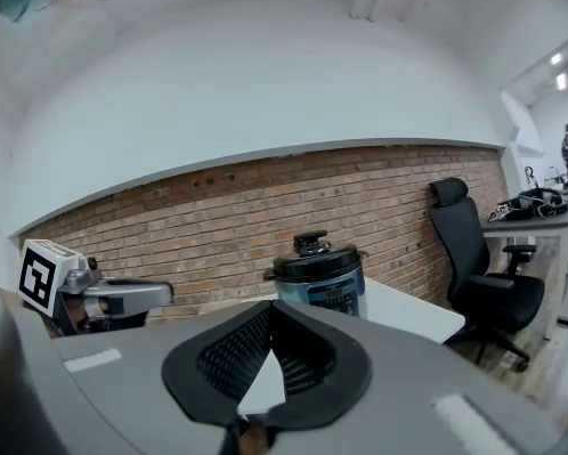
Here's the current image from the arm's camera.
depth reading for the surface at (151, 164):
655 mm.
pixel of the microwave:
Can't see any microwave.
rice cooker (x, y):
(317, 271)
